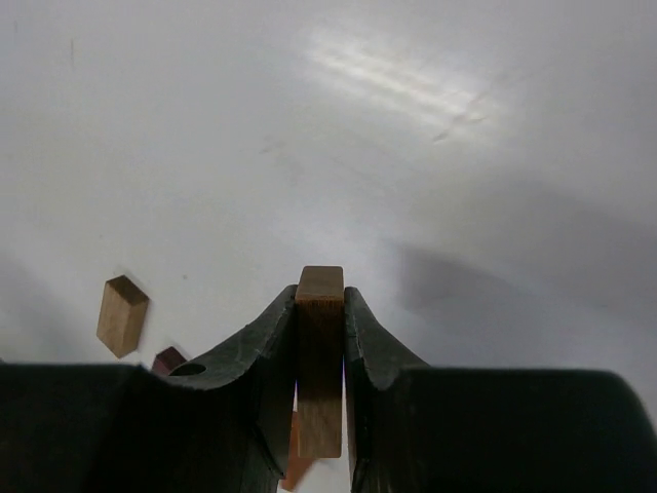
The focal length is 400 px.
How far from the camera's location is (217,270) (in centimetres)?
24.7

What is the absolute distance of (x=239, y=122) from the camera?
209 millimetres

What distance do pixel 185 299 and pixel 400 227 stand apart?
0.535ft

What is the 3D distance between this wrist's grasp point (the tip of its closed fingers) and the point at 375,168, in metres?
0.065

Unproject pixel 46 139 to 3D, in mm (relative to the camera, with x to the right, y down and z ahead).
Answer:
(-218, -78, 298)

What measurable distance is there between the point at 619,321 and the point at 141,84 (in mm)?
269

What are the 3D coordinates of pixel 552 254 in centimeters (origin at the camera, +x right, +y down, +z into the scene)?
(8.3, 0.4, 15.5)

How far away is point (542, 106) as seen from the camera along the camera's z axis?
14.4 cm

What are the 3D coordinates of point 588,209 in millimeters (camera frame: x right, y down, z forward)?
(92, -13, 146)

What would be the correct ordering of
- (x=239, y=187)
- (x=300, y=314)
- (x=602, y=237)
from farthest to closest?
(x=239, y=187) > (x=602, y=237) > (x=300, y=314)

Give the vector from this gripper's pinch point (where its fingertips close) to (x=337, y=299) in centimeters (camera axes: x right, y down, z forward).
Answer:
(0.6, -0.3, -3.1)

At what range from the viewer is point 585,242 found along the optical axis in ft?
0.488

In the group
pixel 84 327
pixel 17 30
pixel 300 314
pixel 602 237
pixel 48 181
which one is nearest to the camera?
pixel 300 314

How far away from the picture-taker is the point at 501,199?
159 mm

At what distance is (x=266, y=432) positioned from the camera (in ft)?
0.228

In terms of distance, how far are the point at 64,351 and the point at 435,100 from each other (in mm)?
403

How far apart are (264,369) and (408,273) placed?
4.73 inches

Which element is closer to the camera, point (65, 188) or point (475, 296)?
point (475, 296)

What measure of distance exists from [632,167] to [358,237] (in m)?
0.110

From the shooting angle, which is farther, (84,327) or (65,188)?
(84,327)

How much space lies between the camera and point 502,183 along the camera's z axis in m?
0.157

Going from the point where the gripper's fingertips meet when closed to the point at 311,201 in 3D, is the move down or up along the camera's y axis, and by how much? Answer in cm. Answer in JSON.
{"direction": "up", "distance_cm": 4.0}

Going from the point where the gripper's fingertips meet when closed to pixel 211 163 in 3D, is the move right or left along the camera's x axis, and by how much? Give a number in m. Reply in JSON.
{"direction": "left", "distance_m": 0.065}

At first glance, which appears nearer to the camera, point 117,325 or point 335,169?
point 335,169

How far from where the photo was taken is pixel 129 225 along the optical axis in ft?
0.909

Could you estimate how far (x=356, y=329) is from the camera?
9.9 centimetres

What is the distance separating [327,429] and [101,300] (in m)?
0.273
